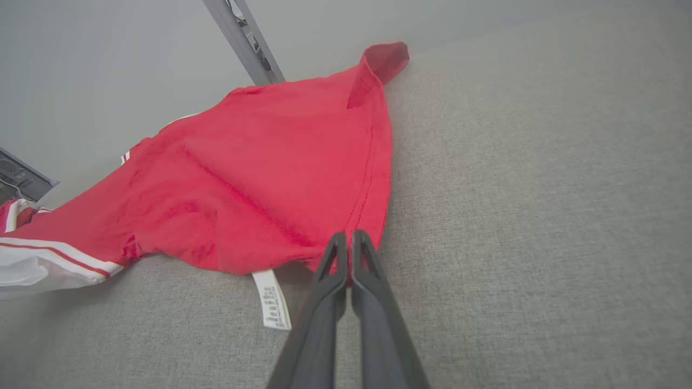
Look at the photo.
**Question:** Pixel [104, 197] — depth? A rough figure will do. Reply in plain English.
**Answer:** It's roughly 302 mm from the lens.

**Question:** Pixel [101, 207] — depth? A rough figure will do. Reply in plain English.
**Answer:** It's roughly 286 mm from the lens.

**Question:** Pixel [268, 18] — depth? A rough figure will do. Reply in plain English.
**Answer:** It's roughly 521 mm from the lens.

